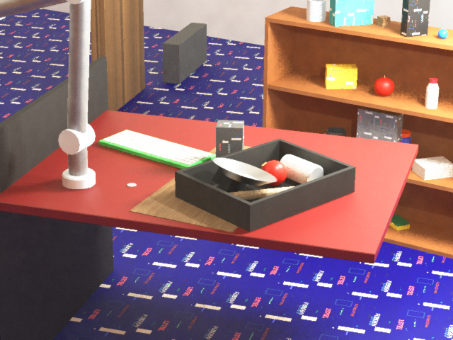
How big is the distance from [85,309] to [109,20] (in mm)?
2059

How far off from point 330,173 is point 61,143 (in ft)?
2.48

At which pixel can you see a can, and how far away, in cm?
[301,169], 299.3 cm

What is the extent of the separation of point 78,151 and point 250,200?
0.49 metres

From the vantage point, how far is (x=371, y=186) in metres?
3.03

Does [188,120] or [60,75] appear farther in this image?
[60,75]

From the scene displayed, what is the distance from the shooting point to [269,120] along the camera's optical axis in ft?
13.90

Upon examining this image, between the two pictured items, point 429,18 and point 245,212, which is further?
point 429,18

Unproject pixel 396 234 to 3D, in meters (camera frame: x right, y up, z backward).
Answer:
(0.654, -0.247, -4.138)

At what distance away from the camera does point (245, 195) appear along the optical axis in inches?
114.43

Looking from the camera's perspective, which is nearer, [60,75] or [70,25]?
[70,25]

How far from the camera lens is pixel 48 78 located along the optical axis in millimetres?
6013

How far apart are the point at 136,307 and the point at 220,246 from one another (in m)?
0.55

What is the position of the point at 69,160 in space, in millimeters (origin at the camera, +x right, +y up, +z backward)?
(-436, 27, -2984)

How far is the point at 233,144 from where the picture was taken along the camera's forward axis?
310.9 centimetres

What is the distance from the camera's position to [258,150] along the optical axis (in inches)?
122.22

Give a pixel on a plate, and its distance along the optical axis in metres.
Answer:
(243, 172), 2.955 metres

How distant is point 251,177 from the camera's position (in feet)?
9.62

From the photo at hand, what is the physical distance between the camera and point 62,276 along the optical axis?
3.44m
